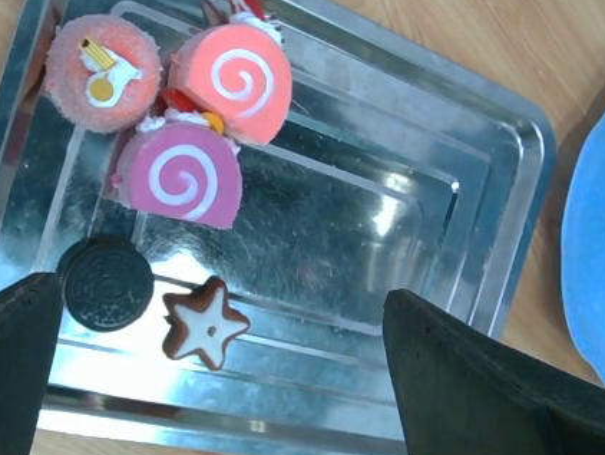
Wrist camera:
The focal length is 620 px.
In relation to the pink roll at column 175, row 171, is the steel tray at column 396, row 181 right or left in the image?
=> right
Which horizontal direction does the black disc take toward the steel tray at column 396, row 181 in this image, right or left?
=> right
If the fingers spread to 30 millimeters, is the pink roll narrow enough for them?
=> No
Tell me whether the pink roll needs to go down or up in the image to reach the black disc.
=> down
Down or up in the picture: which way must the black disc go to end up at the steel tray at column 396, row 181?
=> up
